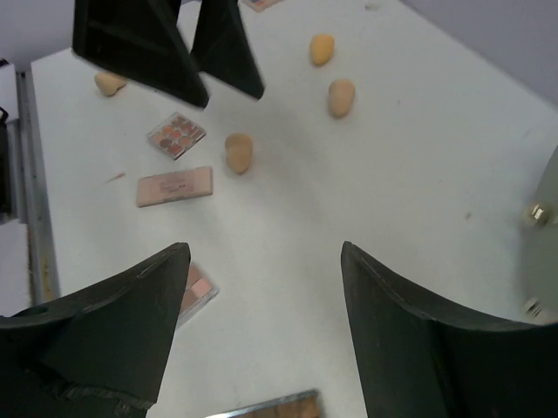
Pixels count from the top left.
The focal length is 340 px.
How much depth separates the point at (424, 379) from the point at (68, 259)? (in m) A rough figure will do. 0.37 m
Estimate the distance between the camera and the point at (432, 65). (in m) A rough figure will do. 0.55 m
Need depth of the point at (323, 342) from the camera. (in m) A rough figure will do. 0.35 m
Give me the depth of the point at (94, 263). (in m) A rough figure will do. 0.43 m
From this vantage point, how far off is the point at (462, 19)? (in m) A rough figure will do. 0.55 m
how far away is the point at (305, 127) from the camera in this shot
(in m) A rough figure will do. 0.51 m
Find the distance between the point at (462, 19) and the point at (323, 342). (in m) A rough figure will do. 0.55 m
